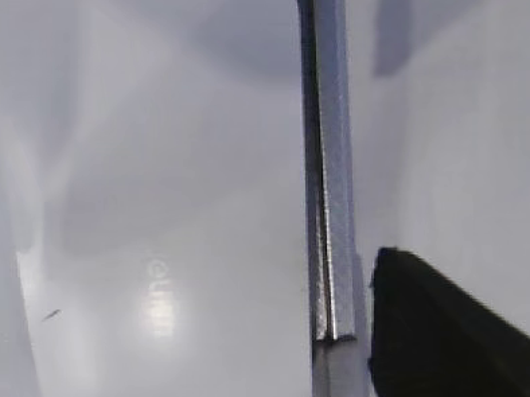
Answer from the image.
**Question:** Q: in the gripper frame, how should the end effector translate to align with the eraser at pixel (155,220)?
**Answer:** left: 4 mm, then up: 6 mm

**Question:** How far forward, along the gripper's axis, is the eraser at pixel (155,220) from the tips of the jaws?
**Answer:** roughly 18 mm

